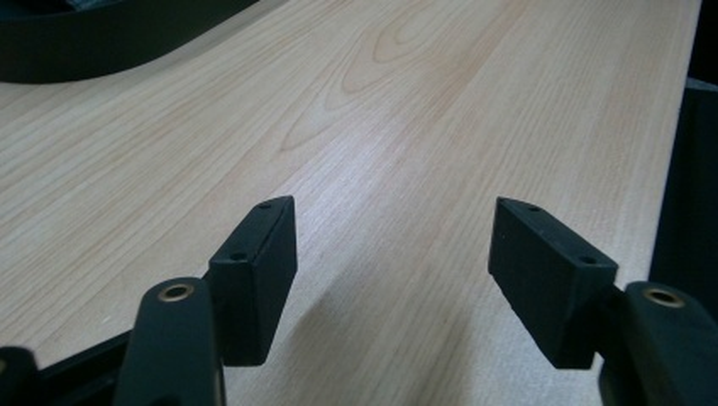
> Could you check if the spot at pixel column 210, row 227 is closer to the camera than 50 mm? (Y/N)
N
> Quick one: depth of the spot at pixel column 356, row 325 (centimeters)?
~11.3 cm
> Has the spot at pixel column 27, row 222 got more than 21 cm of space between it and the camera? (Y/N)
N
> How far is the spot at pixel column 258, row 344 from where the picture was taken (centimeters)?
~7.2 cm
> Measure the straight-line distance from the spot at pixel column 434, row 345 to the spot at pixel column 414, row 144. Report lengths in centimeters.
~8.3 cm
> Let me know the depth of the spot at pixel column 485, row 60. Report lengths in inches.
~7.7 in
